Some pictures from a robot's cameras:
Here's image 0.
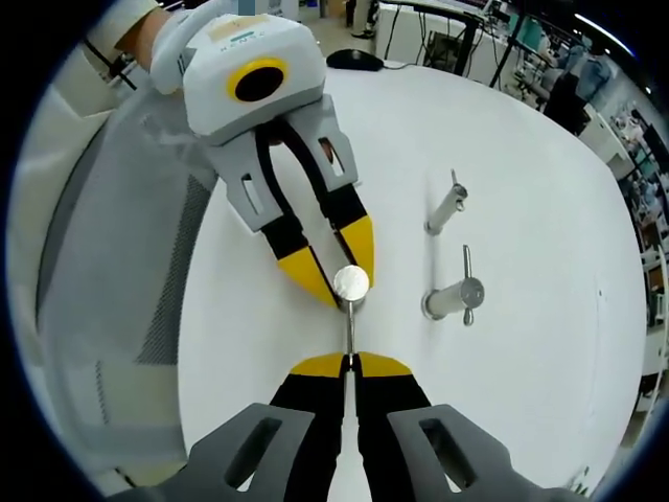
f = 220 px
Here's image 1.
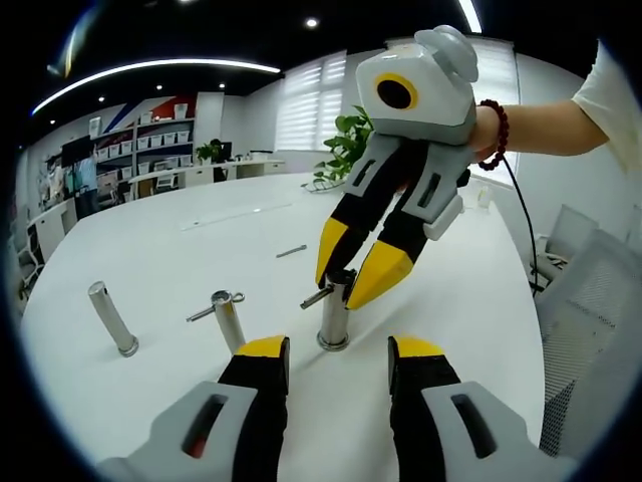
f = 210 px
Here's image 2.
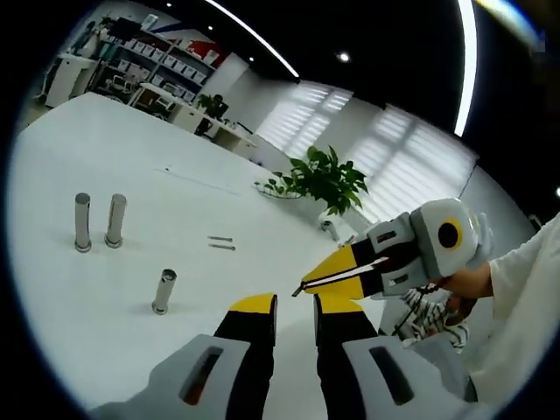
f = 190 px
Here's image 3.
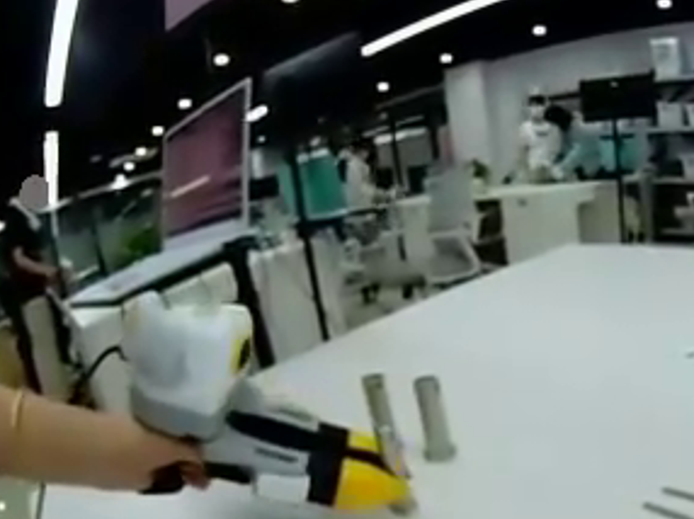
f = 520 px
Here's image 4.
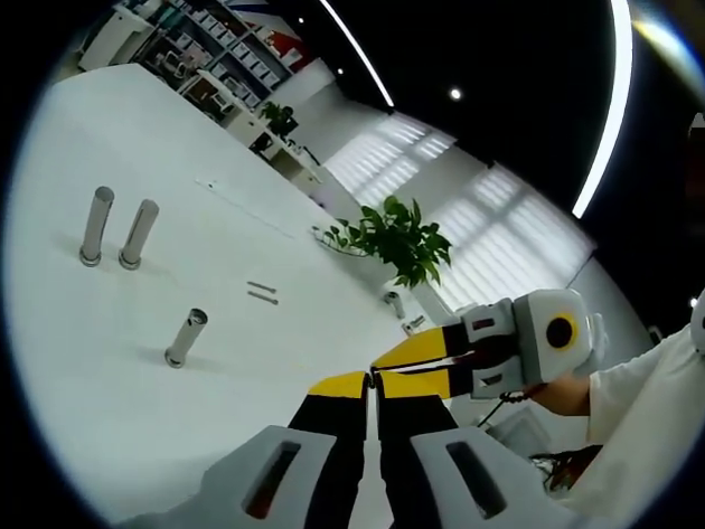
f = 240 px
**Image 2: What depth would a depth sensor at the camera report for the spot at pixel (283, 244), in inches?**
19.2 inches.

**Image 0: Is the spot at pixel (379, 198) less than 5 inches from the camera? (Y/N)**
N

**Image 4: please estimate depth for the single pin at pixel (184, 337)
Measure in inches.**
I'd say 5.1 inches.

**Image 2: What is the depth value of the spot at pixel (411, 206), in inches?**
Maybe 80.4 inches.

